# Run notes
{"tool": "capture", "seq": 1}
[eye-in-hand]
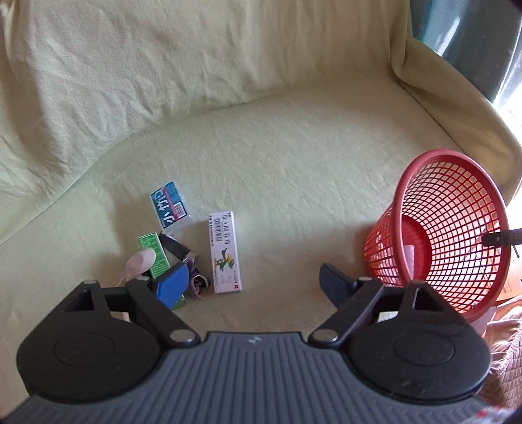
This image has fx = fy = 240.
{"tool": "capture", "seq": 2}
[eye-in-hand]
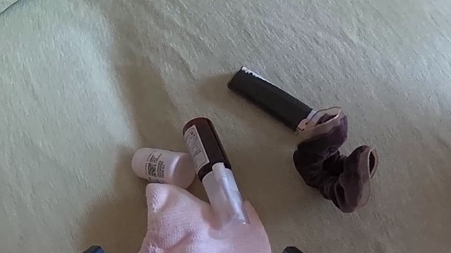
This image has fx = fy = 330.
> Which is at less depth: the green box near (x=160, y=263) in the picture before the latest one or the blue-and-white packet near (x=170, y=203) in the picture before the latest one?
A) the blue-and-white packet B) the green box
B)
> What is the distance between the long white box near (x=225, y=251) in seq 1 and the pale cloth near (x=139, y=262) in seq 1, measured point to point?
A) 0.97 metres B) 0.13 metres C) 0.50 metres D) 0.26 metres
B)
